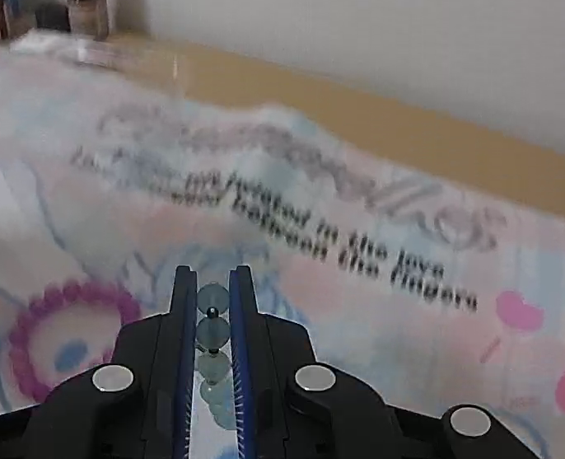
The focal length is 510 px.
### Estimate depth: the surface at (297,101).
From where the picture was taken, the surface at (297,101) is about 38.3 cm away.

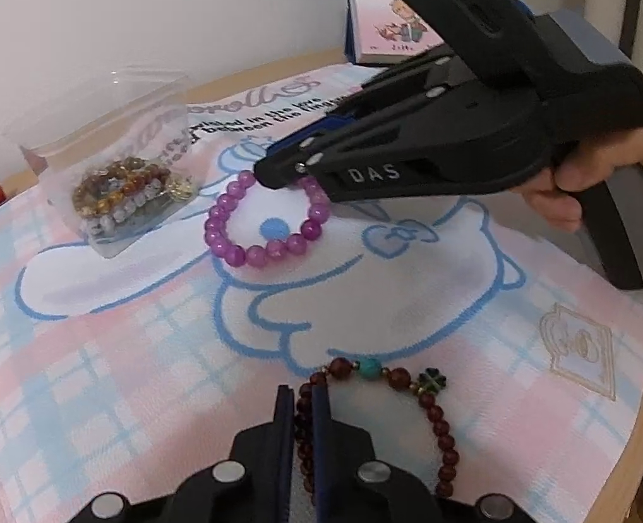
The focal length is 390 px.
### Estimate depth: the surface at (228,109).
From where the picture was taken, the surface at (228,109) is about 32.6 cm away.

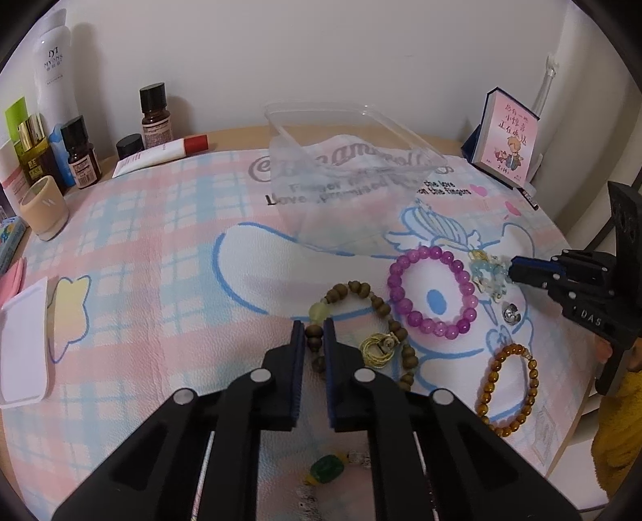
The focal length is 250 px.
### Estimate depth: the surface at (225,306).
From where the picture was taken, the surface at (225,306) is about 13.0 cm away.

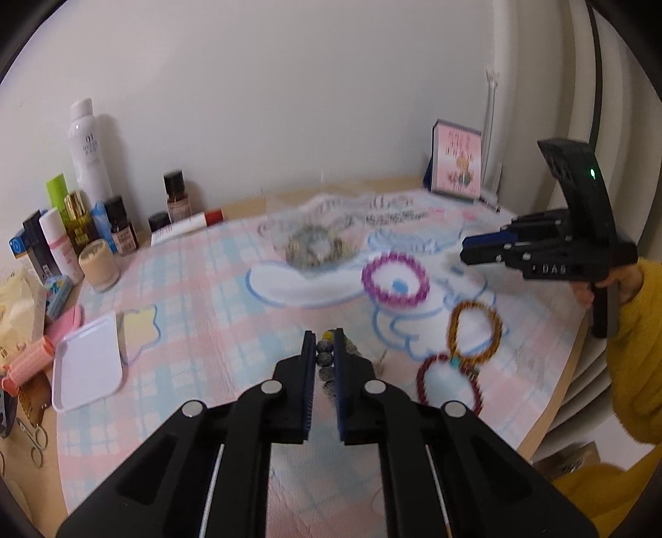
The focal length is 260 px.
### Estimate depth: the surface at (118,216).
From where the picture was taken, the surface at (118,216) is about 25.3 cm away.

